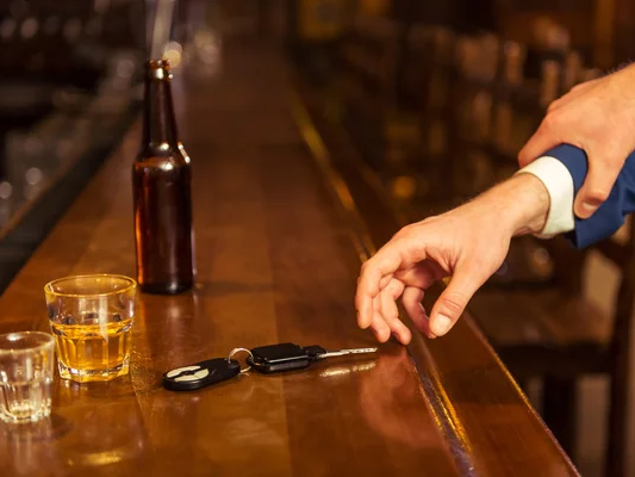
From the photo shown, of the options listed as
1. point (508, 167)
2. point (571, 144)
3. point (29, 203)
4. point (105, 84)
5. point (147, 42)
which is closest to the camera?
point (571, 144)

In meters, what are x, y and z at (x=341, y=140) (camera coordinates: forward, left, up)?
(3.02, -0.07, 0.30)

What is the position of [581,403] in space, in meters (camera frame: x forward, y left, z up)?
(3.62, -0.97, -0.60)

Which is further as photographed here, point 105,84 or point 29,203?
point 105,84

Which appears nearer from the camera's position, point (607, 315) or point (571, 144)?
point (571, 144)

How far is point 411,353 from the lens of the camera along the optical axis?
3.70 ft

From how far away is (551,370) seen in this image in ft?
8.15

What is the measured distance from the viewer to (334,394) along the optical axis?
39.0 inches

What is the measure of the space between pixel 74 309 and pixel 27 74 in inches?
207

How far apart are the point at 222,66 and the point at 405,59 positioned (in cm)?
127

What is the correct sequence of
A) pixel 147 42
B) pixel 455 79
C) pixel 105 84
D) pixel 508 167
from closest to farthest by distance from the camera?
pixel 508 167, pixel 455 79, pixel 105 84, pixel 147 42

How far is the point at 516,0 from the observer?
10.4m

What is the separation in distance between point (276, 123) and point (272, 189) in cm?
132

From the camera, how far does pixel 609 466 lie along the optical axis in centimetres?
230

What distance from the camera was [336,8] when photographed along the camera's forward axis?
43.6 feet

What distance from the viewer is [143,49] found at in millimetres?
7862

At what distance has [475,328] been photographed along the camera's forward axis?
1277 mm

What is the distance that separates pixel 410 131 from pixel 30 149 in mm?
3221

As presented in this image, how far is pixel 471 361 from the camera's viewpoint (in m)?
1.13

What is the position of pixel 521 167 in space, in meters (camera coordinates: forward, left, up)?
(1.45, -0.30, 0.10)

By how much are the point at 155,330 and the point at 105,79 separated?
4.94 meters

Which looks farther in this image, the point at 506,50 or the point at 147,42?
the point at 147,42

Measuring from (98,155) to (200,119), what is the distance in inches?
40.5
